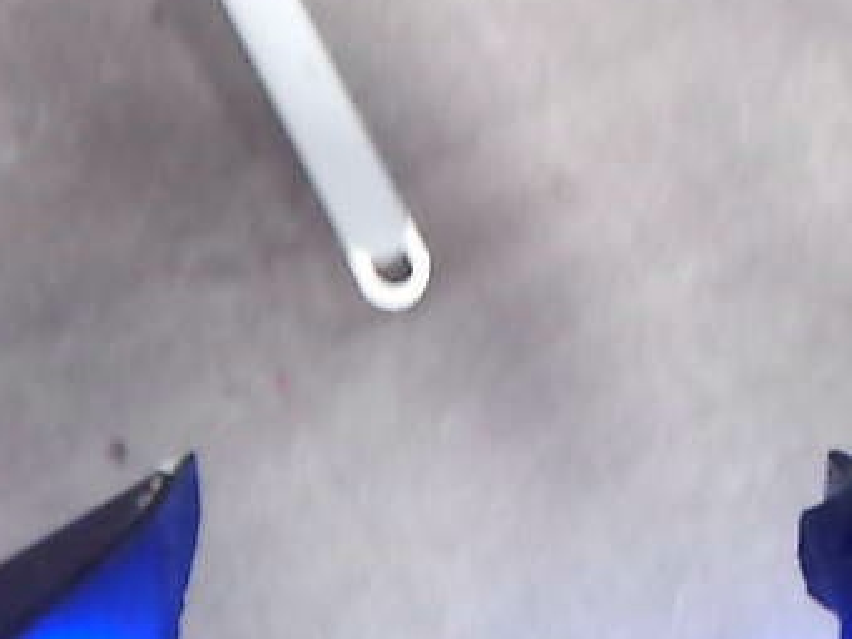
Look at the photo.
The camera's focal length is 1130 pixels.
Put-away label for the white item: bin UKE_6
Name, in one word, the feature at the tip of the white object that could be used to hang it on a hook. Hole
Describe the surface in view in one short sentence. It is a greyish surface with uneven, blurry mottling.
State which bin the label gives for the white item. Bin UKE_6
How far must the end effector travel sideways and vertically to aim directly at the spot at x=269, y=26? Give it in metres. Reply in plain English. Depth aside, aligning with the spot at x=269, y=26 needs a move of 0.067 m left and 0.023 m up.
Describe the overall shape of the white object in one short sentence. It is long and narrow with a rounded end.
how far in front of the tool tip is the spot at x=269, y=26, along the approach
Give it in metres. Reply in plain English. Looking down the gripper's axis, the fingertips are behind the spot at x=269, y=26 by 0.207 m.
